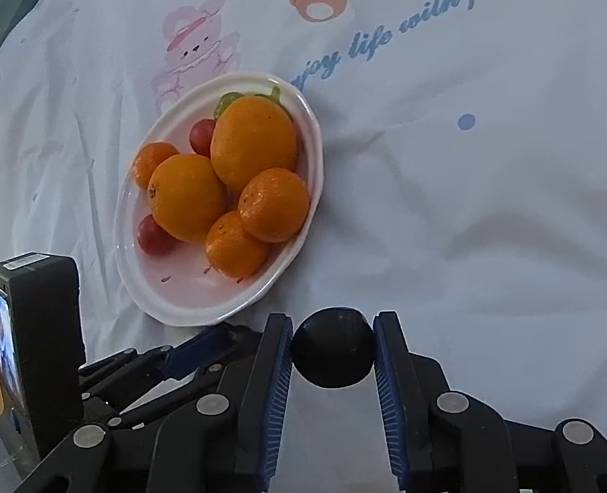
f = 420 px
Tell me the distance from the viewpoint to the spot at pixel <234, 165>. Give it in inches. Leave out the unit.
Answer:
10.0
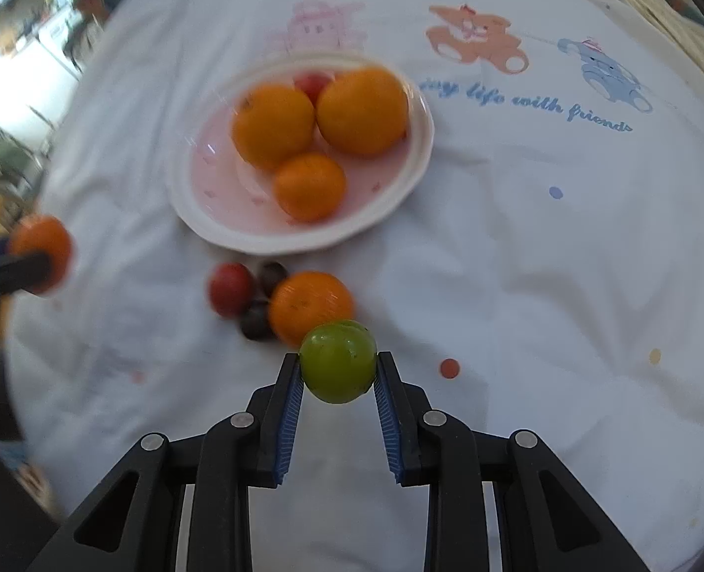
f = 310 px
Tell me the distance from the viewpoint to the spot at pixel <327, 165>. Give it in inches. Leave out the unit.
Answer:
6.9
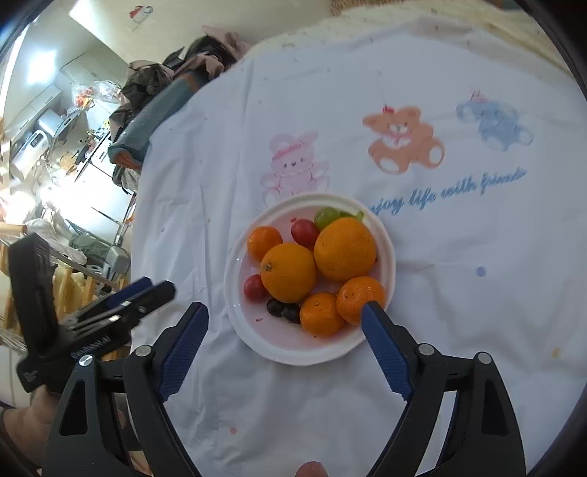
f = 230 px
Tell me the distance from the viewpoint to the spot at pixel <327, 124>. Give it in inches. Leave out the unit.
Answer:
13.0
